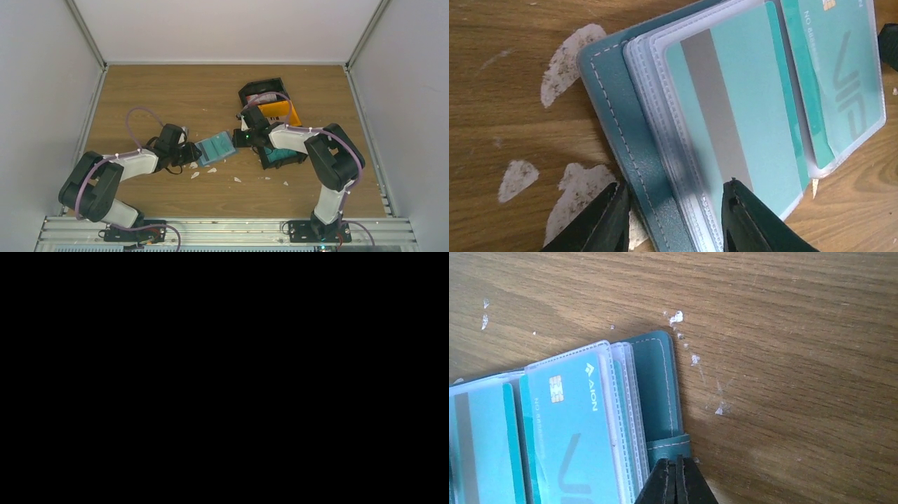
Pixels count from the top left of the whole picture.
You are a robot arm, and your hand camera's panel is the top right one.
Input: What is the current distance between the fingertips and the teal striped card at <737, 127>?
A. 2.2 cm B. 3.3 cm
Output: B
